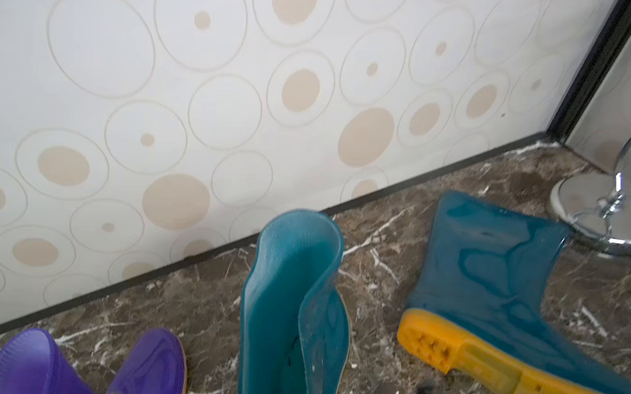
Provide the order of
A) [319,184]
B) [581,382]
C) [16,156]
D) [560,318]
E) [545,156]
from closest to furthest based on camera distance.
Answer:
[581,382] < [16,156] < [560,318] < [319,184] < [545,156]

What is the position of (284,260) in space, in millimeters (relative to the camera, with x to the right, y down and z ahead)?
(-21, 39, 206)

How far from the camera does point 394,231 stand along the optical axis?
560mm

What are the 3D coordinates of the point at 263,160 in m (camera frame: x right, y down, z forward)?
(-0.087, -0.053, 0.517)

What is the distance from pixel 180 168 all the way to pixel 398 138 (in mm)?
382

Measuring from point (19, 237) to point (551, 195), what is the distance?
2.720 feet

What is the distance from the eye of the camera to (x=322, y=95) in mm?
493

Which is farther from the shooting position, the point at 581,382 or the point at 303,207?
the point at 303,207

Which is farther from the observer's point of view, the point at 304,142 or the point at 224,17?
the point at 304,142

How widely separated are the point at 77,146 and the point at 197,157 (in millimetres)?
152

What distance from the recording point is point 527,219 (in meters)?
0.53

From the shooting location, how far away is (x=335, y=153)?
57.2 cm

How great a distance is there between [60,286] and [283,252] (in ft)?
1.67

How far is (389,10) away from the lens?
18.00 inches

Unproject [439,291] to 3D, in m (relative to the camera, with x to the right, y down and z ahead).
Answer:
(0.157, 0.117, 0.432)

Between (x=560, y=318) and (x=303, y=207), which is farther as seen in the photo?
(x=303, y=207)

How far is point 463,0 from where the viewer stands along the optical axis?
1.627 feet

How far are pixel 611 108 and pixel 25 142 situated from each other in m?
0.94

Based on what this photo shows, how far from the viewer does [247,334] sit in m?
0.17

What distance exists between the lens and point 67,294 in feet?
1.63

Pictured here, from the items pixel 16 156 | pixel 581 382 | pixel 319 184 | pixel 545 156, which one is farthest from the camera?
pixel 545 156

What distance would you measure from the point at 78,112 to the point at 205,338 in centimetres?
32.2

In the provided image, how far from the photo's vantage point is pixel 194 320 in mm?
453
